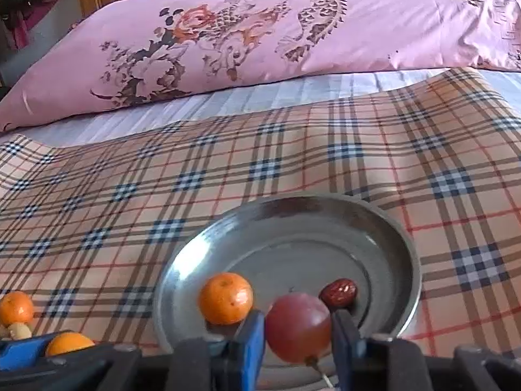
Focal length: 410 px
width of the small orange near 226,299 more than 2.5 centimeters? (Y/N)
Y
Is the small orange near 226,299 farther from or closer to the camera than the round reddish-purple fruit near 298,319? State which.
farther
